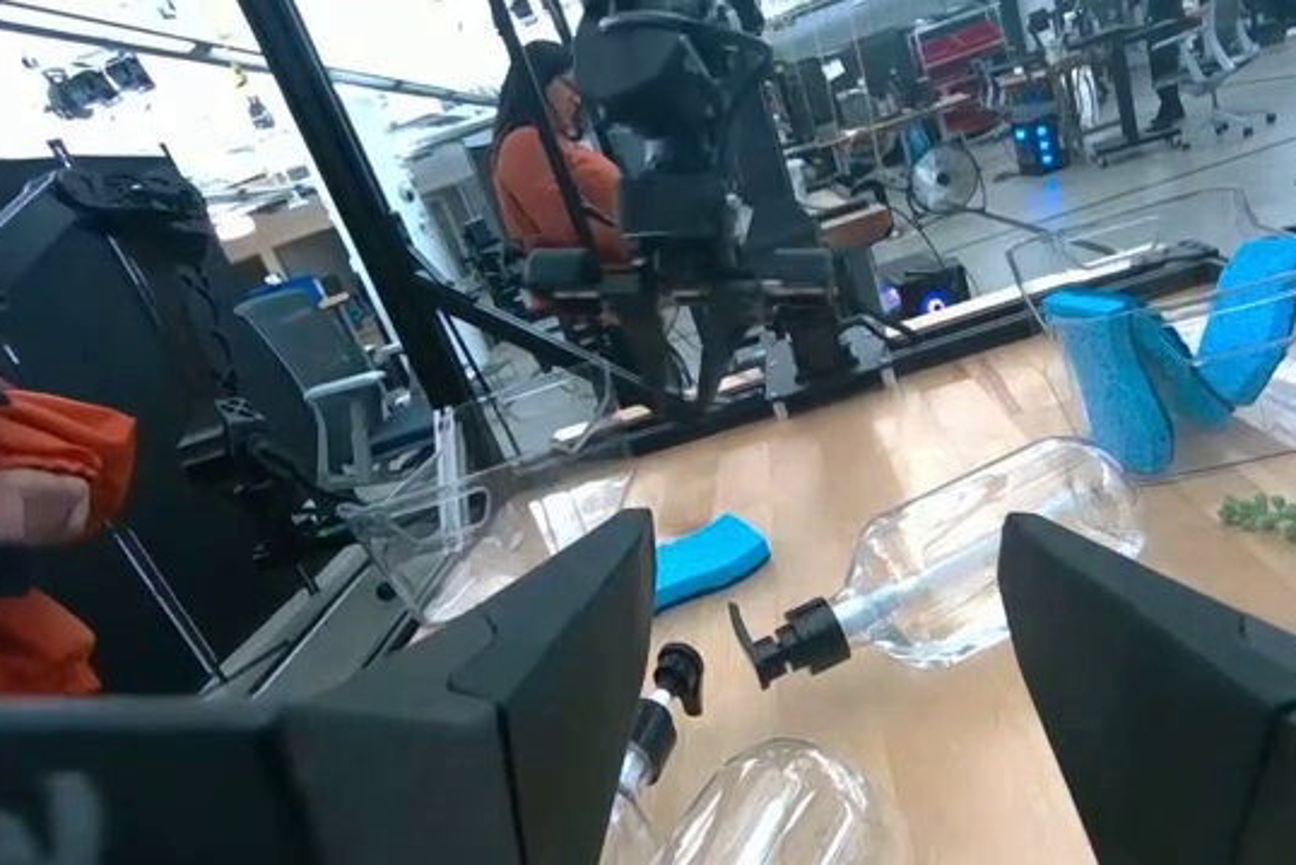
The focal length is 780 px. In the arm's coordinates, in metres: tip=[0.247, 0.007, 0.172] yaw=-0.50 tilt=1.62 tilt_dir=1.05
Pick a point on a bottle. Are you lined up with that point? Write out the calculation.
Bottle: pixel (916, 608)
Where the gripper would land if lowered vertically: below the picture
Offset right in the picture: about 0.021 m
Offset up in the picture: about 0.213 m
Picture right, in the arm's axes = (cos(yaw), sin(yaw)) = (cos(-0.50), sin(-0.50)) = (0.878, -0.479)
Picture up, in the arm's axes = (-sin(yaw), cos(yaw)) = (0.479, 0.878)
Move = offset right * picture right + offset up * picture up = 0.021 * (0.878, -0.479) + 0.213 * (0.479, 0.878) = (0.120, 0.177) m
Goal = tip + move = (0.247, 0.007) + (0.120, 0.177) = (0.367, 0.184) m
Distance to move = sqrt(0.120^2 + 0.177^2) = 0.214 m
Lined up (within 0.02 m)? 0.214 >= 0.02, so no
